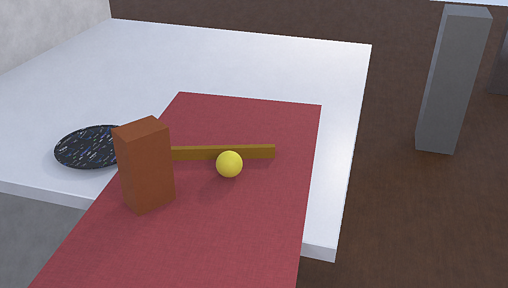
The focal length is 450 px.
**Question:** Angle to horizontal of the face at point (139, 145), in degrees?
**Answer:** 90

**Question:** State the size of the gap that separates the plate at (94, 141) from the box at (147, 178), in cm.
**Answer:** 8.9

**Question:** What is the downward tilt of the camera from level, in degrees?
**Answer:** 32

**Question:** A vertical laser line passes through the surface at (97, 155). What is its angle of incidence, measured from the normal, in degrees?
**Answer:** 0

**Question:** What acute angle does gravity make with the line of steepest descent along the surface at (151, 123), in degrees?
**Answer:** 90

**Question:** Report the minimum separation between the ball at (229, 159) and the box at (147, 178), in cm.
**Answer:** 7.8

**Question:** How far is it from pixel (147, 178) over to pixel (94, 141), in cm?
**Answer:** 23.6

